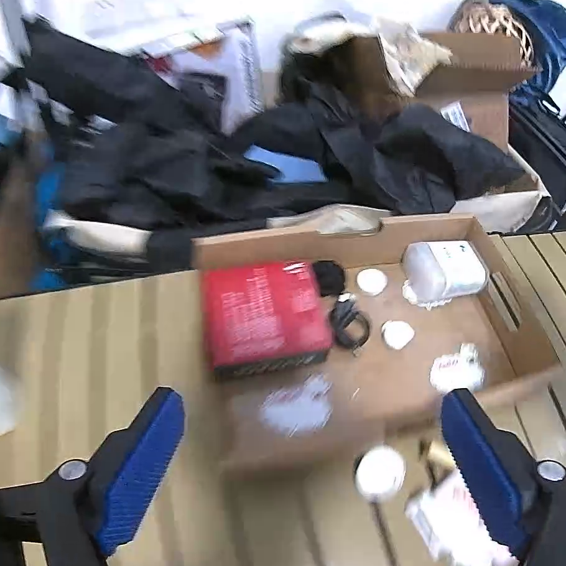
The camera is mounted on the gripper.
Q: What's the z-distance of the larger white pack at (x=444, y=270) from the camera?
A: 38.2 centimeters.
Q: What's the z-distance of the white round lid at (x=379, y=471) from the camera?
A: 28.4 centimeters.
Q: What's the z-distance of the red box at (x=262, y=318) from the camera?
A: 34.0 centimeters.
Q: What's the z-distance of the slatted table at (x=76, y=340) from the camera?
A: 34.9 centimeters.
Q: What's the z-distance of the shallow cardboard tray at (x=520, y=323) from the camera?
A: 35.0 centimeters.
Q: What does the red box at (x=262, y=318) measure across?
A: 11.0 centimeters.
